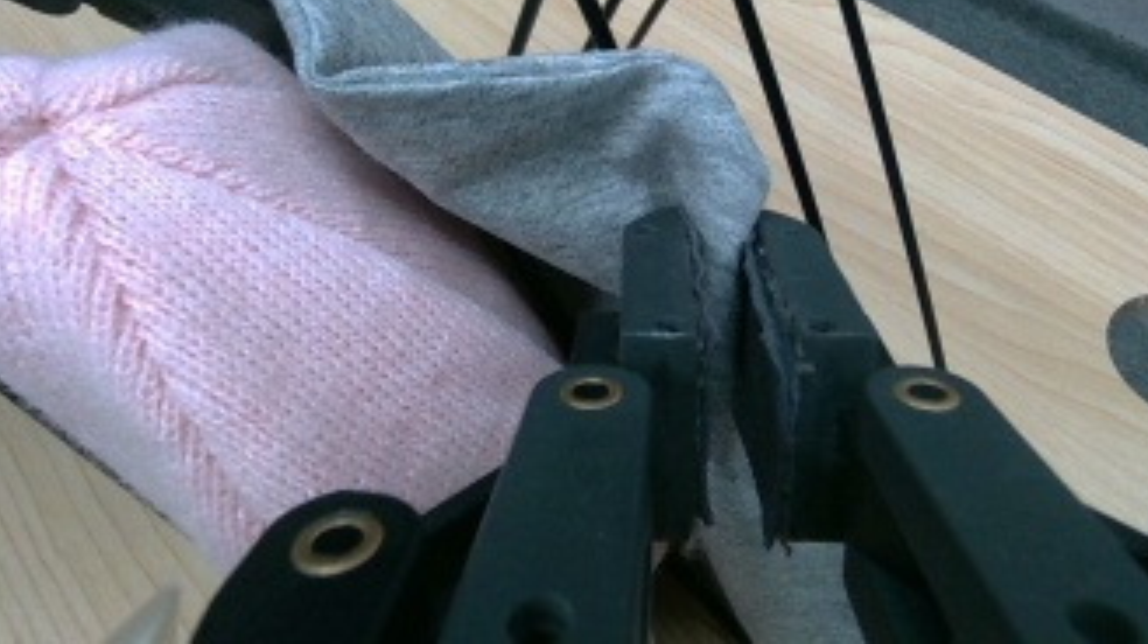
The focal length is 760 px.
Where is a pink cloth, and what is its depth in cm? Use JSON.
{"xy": [260, 327], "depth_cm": 8.4}
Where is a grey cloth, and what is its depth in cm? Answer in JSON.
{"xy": [551, 145], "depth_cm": 9.6}
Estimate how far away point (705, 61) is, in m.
0.360
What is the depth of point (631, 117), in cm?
9.7
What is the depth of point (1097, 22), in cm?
118.2
